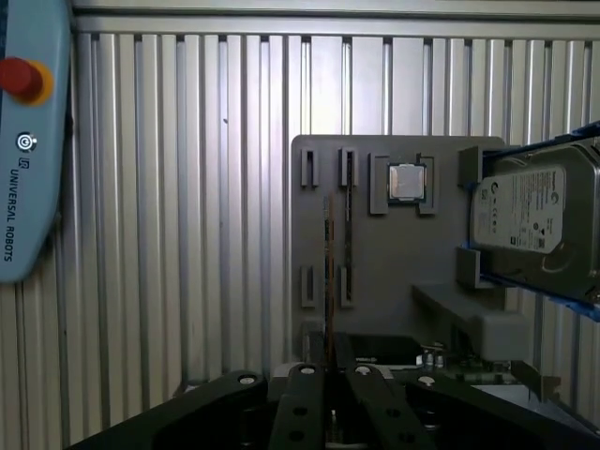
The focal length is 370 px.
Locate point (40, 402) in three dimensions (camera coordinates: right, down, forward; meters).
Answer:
(-0.256, 0.171, 0.361)

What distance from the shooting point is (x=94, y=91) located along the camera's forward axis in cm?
34.6

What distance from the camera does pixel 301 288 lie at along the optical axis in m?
0.35

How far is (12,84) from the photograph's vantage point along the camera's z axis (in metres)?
0.29

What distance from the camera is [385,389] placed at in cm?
10.1

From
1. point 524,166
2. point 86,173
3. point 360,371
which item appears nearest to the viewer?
point 360,371

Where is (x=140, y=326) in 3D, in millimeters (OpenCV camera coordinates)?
(-155, 95, 357)

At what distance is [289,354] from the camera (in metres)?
0.36

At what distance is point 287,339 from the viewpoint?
0.36 meters

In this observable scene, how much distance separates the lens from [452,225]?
1.170ft

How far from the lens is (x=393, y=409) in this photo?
0.09 metres

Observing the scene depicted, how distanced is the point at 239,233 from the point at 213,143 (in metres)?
0.09

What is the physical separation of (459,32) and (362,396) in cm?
37.1

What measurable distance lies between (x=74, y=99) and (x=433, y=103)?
34.0 cm

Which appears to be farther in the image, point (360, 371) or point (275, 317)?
point (275, 317)

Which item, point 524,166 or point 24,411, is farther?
point 24,411

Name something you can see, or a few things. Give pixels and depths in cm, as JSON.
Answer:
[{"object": "pale blue teach pendant", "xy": [33, 170], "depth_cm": 31.1}]

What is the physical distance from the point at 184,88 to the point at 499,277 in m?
0.33
